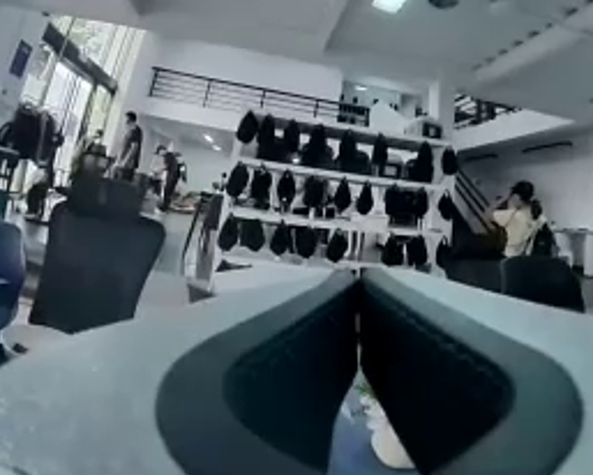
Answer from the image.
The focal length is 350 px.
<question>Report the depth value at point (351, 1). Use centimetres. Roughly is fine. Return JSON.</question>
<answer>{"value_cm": 242}</answer>
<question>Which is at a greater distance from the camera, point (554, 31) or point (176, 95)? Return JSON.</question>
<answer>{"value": "point (176, 95)"}</answer>
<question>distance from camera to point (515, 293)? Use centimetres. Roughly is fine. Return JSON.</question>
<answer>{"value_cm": 94}</answer>
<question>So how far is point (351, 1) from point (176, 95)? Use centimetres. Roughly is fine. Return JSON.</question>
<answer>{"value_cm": 422}</answer>
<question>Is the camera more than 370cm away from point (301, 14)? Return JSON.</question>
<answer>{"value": false}</answer>
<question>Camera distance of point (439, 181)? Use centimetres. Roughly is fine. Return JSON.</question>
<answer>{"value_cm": 311}</answer>
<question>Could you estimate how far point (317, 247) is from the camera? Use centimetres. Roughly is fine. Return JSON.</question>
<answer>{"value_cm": 308}</answer>
